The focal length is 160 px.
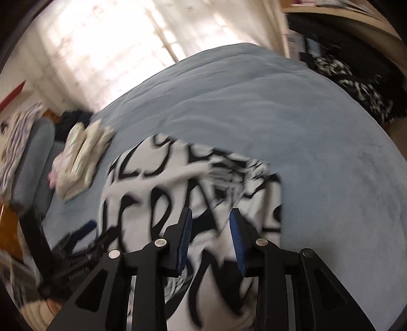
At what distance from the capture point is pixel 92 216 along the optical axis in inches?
16.79

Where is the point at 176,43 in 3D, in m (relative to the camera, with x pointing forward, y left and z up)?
(0.976, 0.251, 1.090)

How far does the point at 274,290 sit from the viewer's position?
4.7 cm

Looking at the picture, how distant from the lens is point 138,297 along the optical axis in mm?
43

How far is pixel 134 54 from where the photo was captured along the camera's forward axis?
1.008 metres

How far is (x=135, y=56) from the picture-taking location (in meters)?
1.024

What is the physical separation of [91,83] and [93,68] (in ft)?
0.578

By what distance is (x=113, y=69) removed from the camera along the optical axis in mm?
1079

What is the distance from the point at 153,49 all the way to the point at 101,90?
718 mm

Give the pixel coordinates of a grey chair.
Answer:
[33, 163]

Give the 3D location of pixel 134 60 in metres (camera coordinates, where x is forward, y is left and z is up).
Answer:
(1.060, 0.658, 1.027)

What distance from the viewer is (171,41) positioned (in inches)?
37.66

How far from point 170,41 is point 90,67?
852 mm

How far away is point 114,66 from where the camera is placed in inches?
41.31

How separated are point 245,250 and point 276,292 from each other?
0.033 metres
